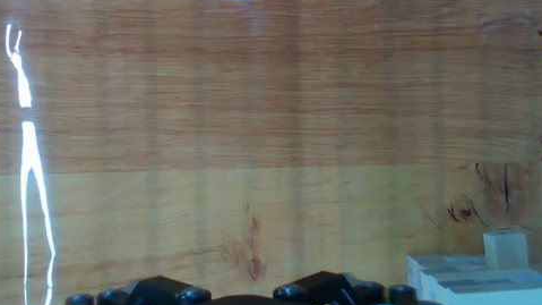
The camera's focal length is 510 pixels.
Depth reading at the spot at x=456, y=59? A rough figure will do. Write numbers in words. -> Forty-three centimetres
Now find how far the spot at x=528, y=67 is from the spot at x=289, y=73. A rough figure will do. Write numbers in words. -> Twenty centimetres
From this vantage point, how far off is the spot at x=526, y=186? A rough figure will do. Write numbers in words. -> Forty-three centimetres
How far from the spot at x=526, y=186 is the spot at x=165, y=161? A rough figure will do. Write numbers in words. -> Thirty centimetres
